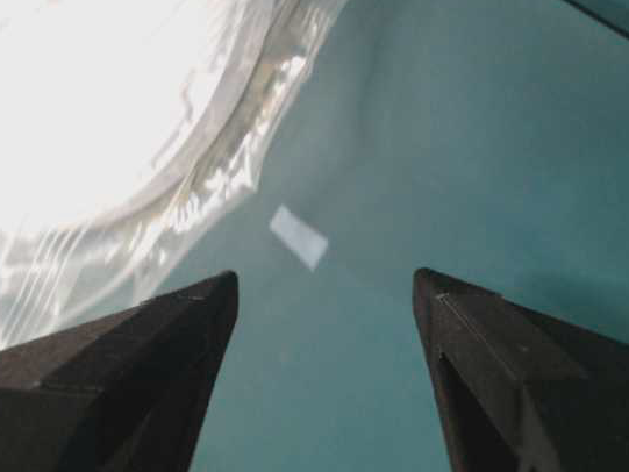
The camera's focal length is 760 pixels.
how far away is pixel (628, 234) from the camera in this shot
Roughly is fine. 17 centimeters
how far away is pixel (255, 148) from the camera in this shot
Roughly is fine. 21 centimeters
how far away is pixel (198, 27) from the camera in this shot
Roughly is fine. 21 centimeters
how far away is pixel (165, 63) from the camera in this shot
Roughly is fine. 22 centimeters
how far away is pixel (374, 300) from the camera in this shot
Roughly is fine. 19 centimeters
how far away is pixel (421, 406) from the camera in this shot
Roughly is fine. 19 centimeters
